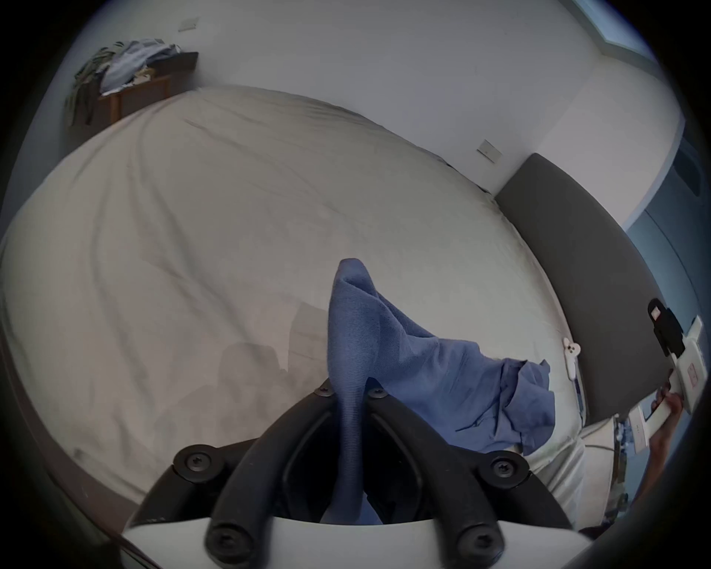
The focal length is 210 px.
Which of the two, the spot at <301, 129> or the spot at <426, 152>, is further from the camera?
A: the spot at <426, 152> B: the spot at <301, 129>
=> A
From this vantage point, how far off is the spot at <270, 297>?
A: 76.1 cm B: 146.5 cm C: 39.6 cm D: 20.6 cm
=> D
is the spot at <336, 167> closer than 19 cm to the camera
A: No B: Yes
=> A
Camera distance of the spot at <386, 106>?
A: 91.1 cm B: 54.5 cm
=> A
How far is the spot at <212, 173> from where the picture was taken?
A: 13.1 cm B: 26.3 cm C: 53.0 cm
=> B
